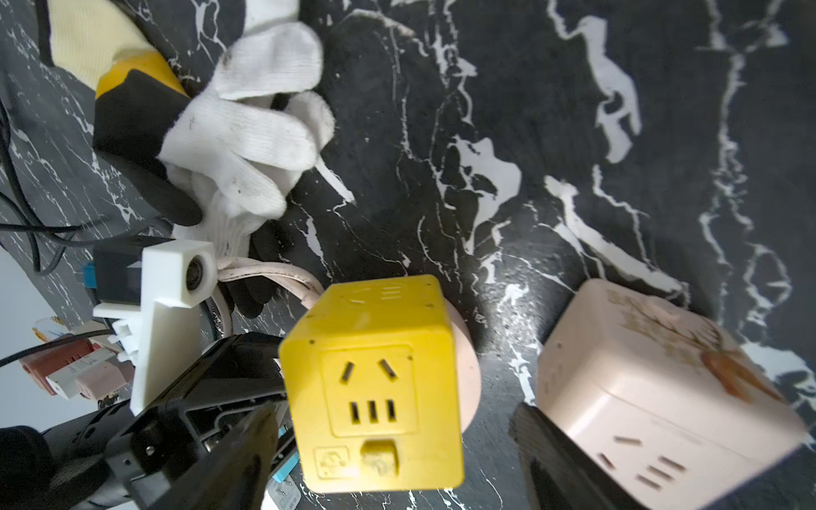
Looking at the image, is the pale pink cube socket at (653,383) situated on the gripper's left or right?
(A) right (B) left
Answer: A
